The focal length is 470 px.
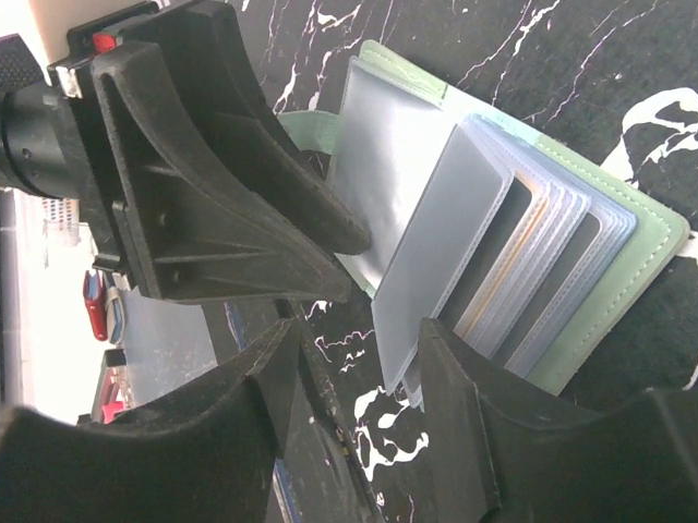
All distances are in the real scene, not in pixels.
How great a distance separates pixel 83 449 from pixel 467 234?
0.13 m

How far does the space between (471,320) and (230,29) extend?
150 mm

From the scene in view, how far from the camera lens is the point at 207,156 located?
0.559 feet

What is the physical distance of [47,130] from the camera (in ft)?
0.58

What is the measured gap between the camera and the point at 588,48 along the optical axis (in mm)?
146

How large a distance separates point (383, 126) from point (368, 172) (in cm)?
2.3

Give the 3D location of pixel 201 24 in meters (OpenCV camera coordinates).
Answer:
(-0.057, -0.091, 0.183)

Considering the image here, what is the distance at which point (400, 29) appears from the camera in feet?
0.71

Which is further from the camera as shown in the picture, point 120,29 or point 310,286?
point 310,286

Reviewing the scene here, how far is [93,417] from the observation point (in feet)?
2.95

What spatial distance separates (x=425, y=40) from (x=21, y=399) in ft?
7.78

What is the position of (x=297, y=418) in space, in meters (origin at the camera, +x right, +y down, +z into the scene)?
(-0.034, 0.104, 0.312)

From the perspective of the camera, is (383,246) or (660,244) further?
(383,246)

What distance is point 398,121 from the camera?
0.20 metres

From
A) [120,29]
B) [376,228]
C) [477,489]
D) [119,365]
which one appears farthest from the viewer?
[119,365]

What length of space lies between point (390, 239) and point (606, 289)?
9.5cm

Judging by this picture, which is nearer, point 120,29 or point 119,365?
point 120,29

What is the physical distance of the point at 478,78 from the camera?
18.2cm

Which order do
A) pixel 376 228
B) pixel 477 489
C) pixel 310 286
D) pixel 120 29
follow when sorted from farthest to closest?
pixel 376 228, pixel 310 286, pixel 120 29, pixel 477 489

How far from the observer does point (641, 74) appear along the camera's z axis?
0.13 meters

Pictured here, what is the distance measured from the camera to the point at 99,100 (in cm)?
14.4

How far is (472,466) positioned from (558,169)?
9.8cm

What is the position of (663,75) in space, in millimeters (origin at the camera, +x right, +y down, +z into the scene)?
(88, -52, 129)
